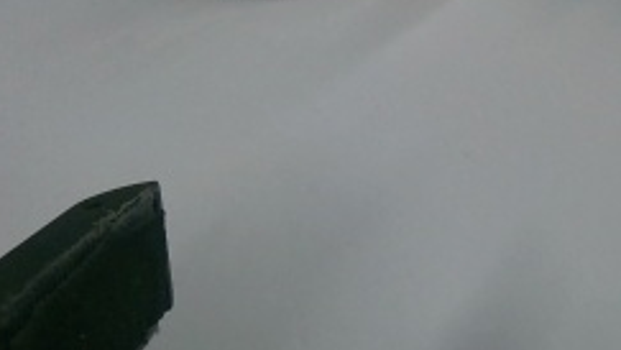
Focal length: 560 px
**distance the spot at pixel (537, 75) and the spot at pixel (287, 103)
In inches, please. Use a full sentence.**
In the real scene, the spot at pixel (537, 75) and the spot at pixel (287, 103) are separated by 4.4 inches, point to point.

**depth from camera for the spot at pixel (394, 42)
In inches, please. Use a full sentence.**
The spot at pixel (394, 42) is at a depth of 9.8 inches.

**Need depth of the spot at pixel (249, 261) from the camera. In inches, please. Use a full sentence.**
The spot at pixel (249, 261) has a depth from the camera of 7.0 inches.

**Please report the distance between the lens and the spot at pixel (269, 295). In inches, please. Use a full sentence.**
Along the camera's viewing axis, the spot at pixel (269, 295) is 6.7 inches out.

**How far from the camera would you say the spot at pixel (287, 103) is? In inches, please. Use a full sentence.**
The scene depth at the spot at pixel (287, 103) is 8.8 inches.

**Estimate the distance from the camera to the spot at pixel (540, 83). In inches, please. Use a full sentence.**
The spot at pixel (540, 83) lies at roughly 9.1 inches from the camera.

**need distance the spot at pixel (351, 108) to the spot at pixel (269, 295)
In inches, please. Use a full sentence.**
From the spot at pixel (351, 108) to the spot at pixel (269, 295) it is 3.4 inches.

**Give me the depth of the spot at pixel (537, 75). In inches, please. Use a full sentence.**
The z-distance from the camera to the spot at pixel (537, 75) is 9.2 inches.

